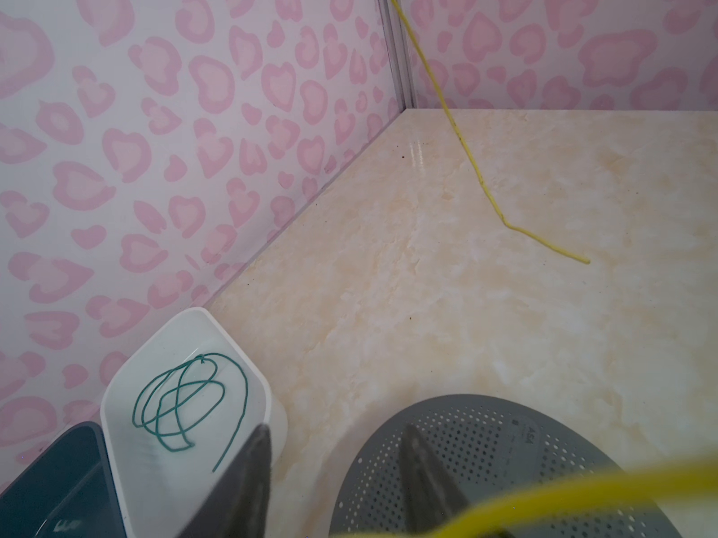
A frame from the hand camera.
From the camera's viewpoint, the closer of the point at (x=487, y=305) and the point at (x=446, y=108) is the point at (x=487, y=305).
The depth of the point at (x=245, y=110) is 491 millimetres.
The photo places the point at (x=560, y=226) at a depth of 395 millimetres.
Looking through the camera, the point at (x=11, y=480) is about 395 millimetres away.
In camera coordinates, the point at (x=202, y=376) has a depth of 403 millimetres.
In camera coordinates, the point at (x=236, y=67) has a depth of 463 millimetres.
